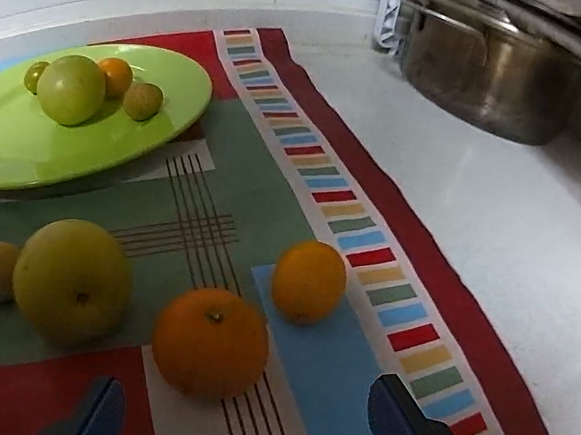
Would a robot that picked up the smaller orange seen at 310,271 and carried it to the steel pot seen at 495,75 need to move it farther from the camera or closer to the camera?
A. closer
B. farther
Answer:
B.
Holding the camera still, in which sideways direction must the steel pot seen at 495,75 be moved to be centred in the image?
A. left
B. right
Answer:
A.
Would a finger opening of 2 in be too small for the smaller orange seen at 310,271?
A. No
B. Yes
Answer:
A.
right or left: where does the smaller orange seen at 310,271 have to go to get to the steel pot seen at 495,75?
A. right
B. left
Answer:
A.
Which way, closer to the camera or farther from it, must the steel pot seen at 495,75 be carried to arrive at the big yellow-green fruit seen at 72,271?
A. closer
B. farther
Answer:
A.
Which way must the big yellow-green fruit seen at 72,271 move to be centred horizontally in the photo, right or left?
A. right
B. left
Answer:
A.
